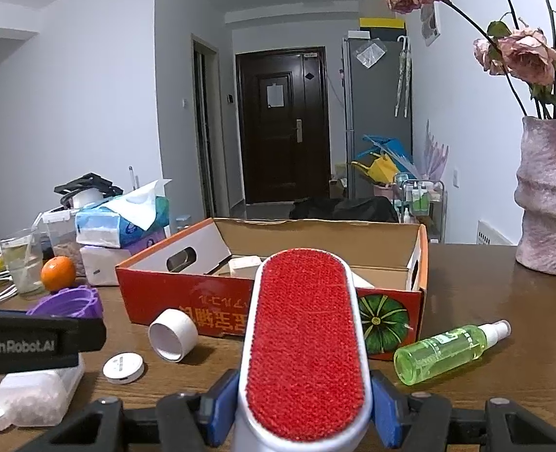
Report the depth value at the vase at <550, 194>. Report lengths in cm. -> around 40.8 cm
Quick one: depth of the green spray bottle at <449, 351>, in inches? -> around 9.9 in
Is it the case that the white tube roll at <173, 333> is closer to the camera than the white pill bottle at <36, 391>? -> no
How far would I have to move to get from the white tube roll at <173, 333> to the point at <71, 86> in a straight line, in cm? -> around 316.9 cm
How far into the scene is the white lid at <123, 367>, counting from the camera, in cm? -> around 29.2 cm
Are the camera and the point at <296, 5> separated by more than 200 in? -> no
